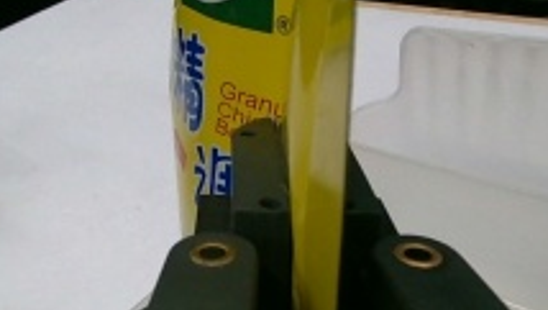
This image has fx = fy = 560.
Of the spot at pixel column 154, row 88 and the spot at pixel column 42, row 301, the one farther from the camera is the spot at pixel column 154, row 88.
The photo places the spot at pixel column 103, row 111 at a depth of 44.6 cm.
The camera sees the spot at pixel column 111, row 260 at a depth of 30.2 cm.
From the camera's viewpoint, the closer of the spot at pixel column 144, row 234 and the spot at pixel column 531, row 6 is the spot at pixel column 144, row 234.
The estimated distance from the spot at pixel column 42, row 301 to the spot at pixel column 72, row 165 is 12.5 cm.
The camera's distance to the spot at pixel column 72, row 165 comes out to 38.5 cm.
